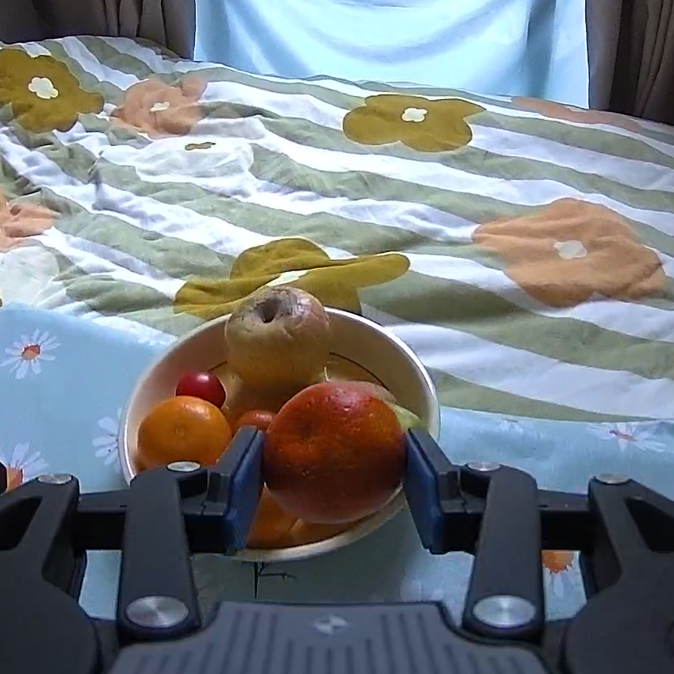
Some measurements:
The z-distance from the camera to the tangerine @ (335,444) is 124 millimeters.
Edge to edge, the tangerine @ (335,444) spans 32 millimeters.
From where the picture was taken, the bowl @ (366,344) is about 413 millimeters away.
From the striped flower-pattern blanket @ (564,262) to the bowl @ (366,344) it is 492 millimeters.
